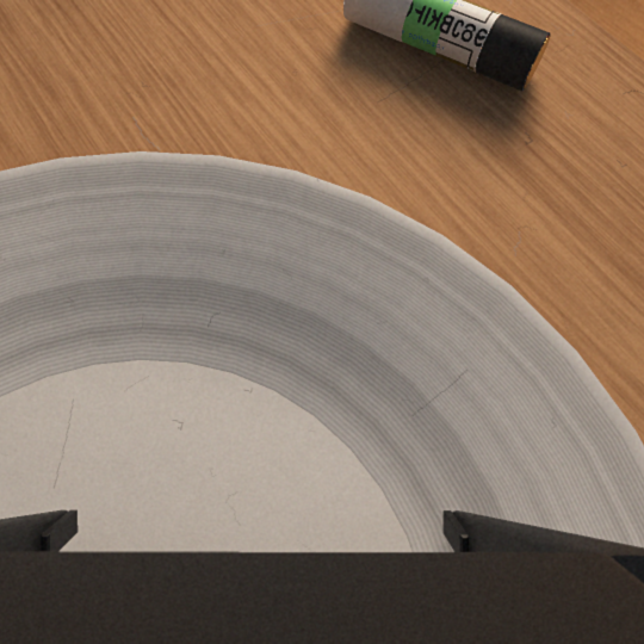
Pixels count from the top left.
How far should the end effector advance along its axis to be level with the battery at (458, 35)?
6.4 centimetres
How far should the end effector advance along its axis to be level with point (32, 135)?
6.3 centimetres
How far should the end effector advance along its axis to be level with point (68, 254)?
2.6 centimetres
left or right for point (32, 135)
left
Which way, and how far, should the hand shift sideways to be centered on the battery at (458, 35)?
right 5.7 centimetres
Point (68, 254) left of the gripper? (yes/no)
yes
